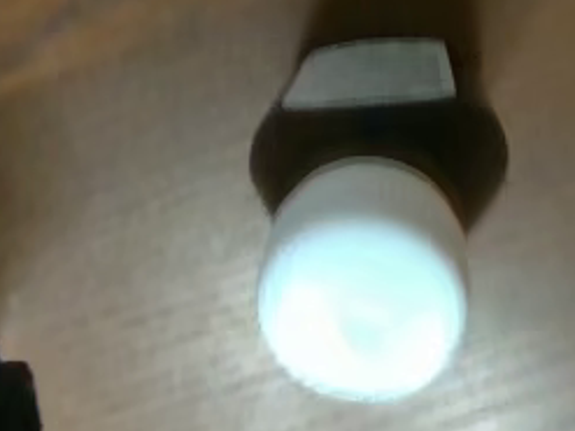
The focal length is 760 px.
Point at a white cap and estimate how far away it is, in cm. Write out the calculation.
Position in the image: (364, 266)
Endpoints: (361, 159), (361, 399)
Span in the image = 399 - 159 = 240 px
True span ≈ 3.3 cm
Distance = focal length × true span / span in the image = 760 × 3.3 / 240 = 10.4 cm
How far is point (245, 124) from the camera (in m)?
0.213
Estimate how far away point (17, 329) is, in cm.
24.1
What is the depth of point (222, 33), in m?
0.205
